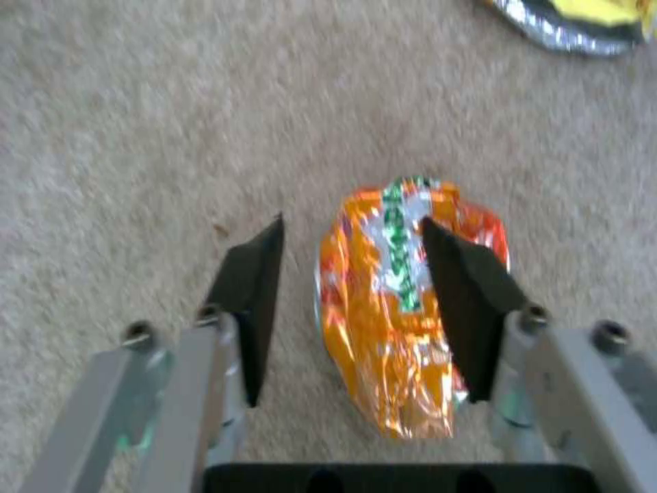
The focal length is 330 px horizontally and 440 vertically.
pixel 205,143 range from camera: 0.205 m
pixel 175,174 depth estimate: 0.203 m
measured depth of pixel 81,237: 0.201 m
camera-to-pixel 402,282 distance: 0.148 m
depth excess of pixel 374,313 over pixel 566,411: 0.081 m
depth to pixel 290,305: 0.189 m
